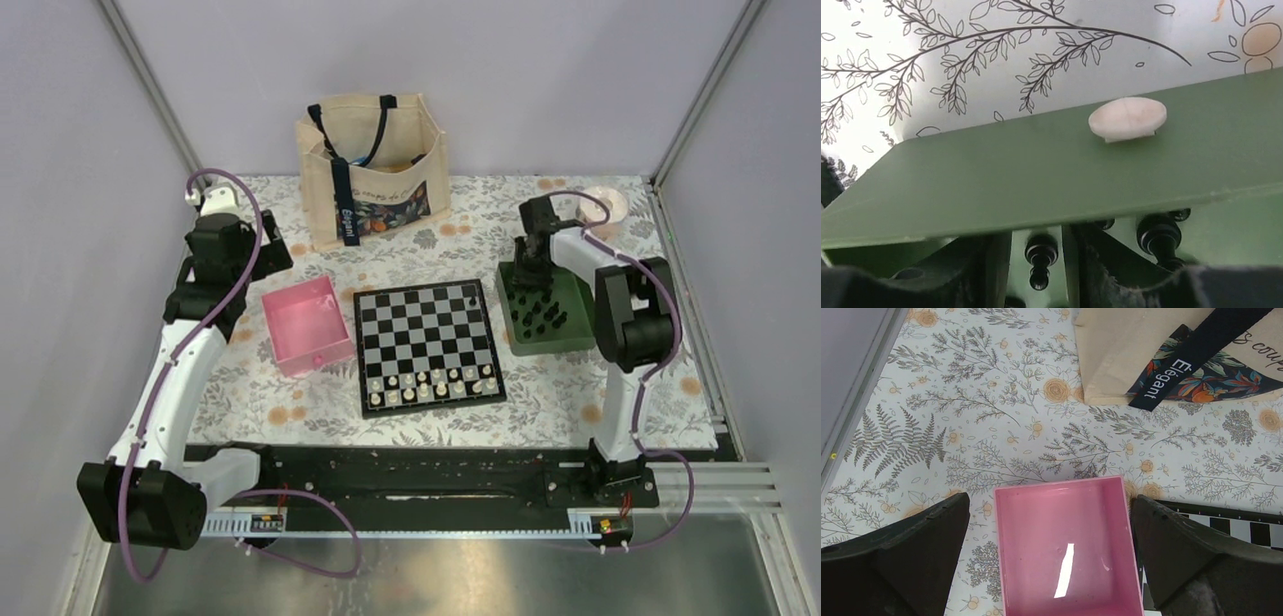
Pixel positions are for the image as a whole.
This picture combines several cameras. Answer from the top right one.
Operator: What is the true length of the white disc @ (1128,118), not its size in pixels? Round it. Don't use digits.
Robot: two centimetres
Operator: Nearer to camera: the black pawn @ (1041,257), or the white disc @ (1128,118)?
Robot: the white disc
